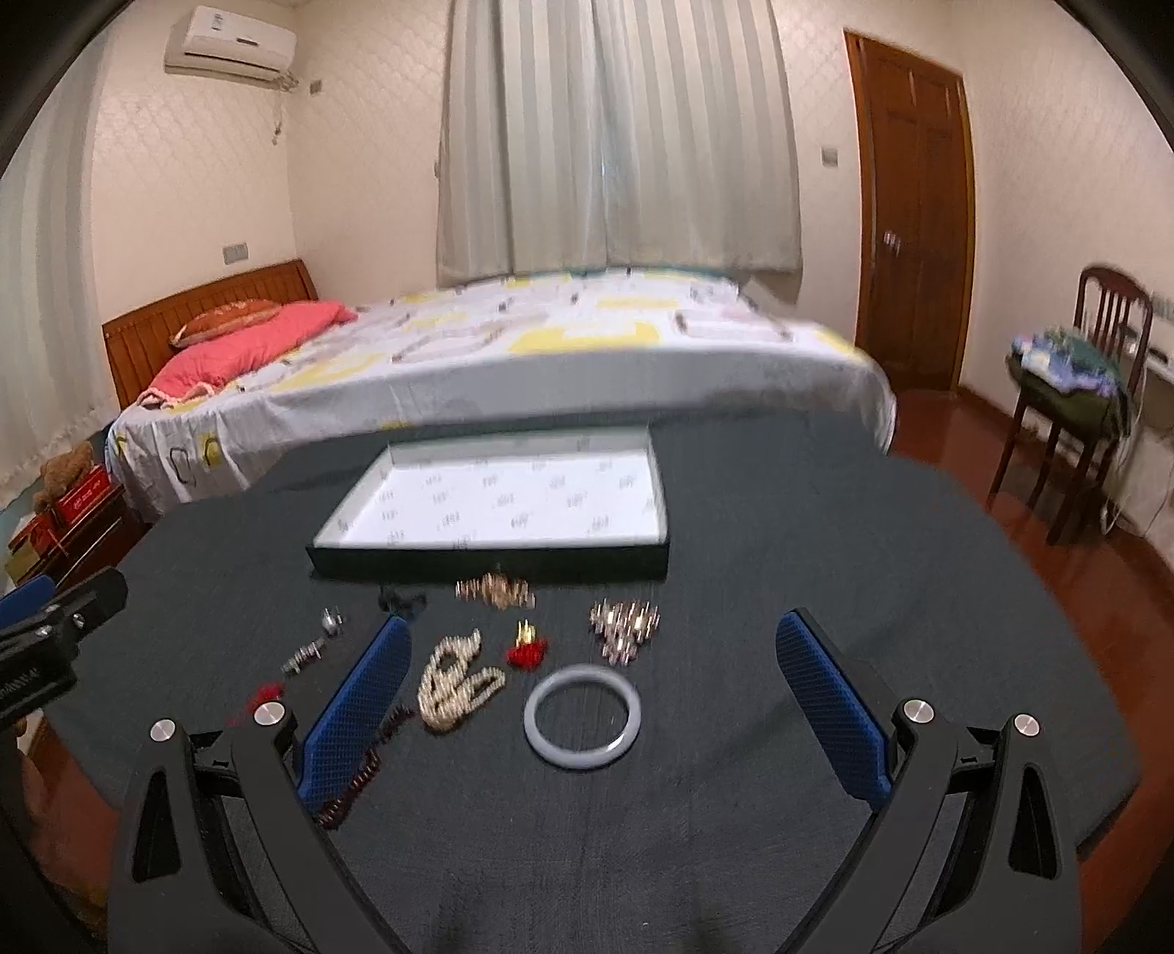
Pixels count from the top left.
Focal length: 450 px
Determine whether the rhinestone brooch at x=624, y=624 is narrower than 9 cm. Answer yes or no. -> Yes.
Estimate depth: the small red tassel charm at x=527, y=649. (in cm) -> Somewhere near 28.5 cm.
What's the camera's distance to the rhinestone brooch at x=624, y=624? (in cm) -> Approximately 29.3 cm.
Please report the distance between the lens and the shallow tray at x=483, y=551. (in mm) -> I'd say 339 mm.
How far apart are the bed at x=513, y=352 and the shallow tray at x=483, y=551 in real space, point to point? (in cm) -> Straight line: 45.3 cm.
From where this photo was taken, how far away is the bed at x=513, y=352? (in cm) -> About 69.9 cm from the camera.
